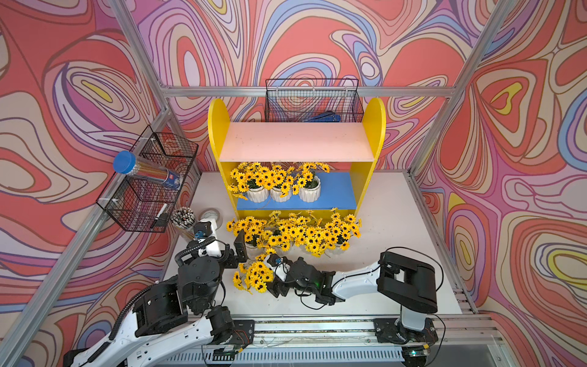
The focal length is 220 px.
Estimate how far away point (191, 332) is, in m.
0.610
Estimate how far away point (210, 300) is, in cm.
46.4
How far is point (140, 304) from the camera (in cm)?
43.6
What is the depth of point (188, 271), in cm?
41.5
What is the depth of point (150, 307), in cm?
42.2
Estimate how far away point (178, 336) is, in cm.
58.7
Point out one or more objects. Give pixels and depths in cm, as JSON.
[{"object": "clear tube with blue cap", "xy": [173, 179], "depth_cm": 76.7}]
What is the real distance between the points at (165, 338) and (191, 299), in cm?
25.8
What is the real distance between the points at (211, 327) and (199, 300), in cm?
25.4
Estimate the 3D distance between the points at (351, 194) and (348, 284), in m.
0.454
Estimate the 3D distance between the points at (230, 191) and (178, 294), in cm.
42.1
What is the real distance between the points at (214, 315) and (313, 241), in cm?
38.8
